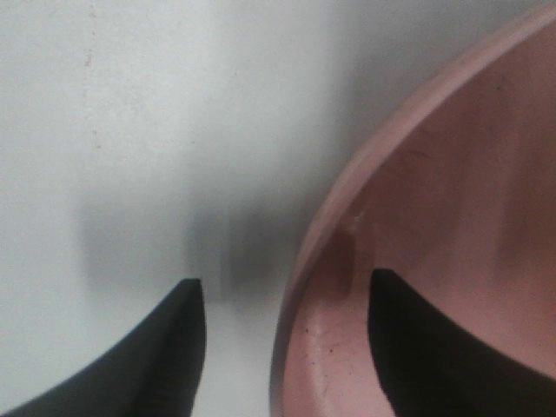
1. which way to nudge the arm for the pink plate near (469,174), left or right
right
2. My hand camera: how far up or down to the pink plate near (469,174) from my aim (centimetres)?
up: 3.4 cm
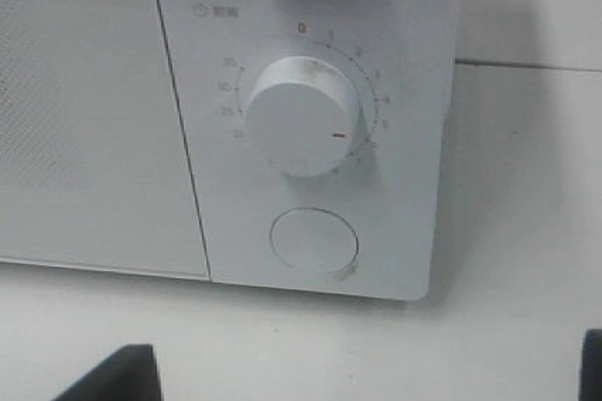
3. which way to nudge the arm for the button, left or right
left
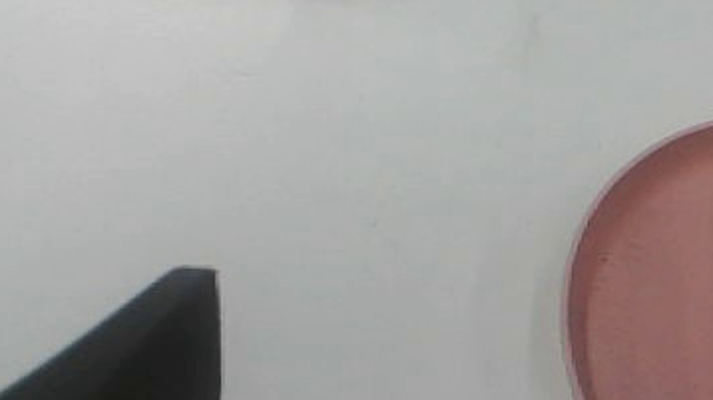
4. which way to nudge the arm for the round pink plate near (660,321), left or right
right
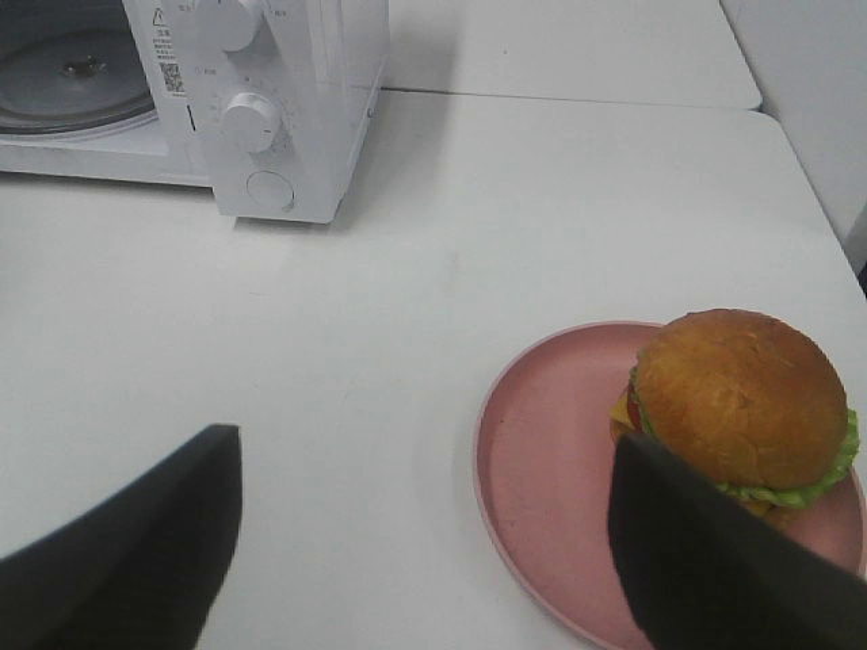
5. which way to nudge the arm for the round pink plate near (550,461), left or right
right
